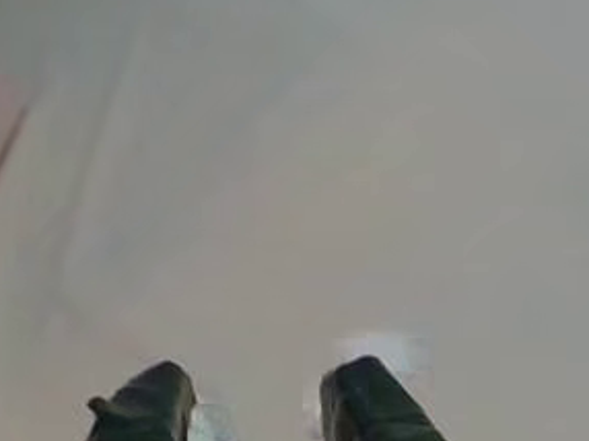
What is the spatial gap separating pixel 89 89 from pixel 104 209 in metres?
0.19

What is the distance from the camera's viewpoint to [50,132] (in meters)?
0.73

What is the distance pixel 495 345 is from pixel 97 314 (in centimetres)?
25.3

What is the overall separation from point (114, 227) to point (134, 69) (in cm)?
21.6

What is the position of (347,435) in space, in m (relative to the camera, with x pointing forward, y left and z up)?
(0.089, -0.006, -0.023)

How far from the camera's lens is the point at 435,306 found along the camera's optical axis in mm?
469

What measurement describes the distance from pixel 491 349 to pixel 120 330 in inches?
8.93

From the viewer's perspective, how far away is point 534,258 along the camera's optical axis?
47.7 cm

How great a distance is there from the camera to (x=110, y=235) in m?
0.60

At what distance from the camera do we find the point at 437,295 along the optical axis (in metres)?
0.47

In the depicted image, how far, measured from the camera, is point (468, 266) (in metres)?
0.48

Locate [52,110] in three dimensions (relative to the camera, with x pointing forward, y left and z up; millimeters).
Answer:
(761, 223, 102)

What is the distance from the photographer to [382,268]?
501 millimetres

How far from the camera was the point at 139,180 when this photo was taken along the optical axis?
64.4 centimetres

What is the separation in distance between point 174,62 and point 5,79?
160mm

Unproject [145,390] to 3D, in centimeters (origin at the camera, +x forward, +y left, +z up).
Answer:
(8.9, 1.6, -1.9)

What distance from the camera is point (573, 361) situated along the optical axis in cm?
42.1
